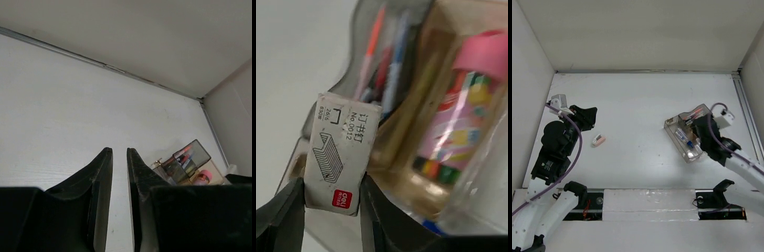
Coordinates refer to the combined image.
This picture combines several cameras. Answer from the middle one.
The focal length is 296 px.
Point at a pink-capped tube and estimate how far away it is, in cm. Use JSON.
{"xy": [470, 97], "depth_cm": 21.8}
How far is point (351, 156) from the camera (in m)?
0.13
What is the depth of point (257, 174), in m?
0.41
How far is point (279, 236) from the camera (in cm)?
8.0
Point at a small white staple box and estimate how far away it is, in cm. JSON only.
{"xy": [339, 150], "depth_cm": 12.8}
